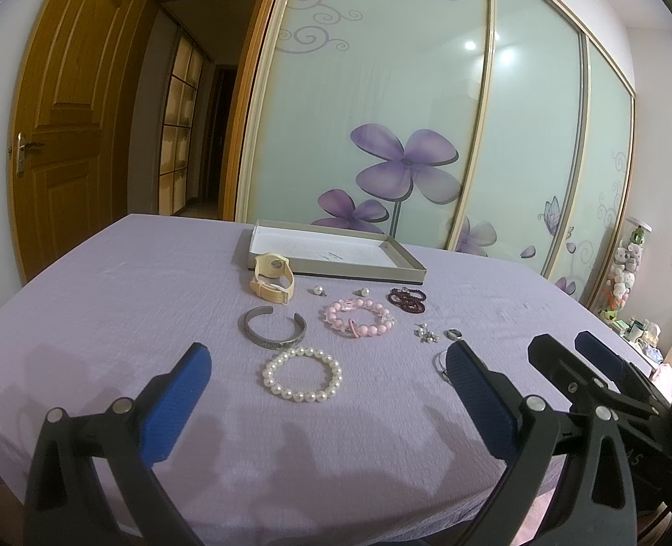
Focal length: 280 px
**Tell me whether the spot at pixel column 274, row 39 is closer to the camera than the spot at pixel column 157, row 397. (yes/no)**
no

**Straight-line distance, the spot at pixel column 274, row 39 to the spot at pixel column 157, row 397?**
100.4 centimeters

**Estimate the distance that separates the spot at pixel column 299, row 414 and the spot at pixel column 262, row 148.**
84.8 centimeters

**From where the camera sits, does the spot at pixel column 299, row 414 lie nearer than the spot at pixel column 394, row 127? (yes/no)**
yes

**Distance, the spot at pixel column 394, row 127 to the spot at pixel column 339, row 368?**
88.3 centimeters

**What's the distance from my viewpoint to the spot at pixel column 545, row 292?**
59.6 centimeters

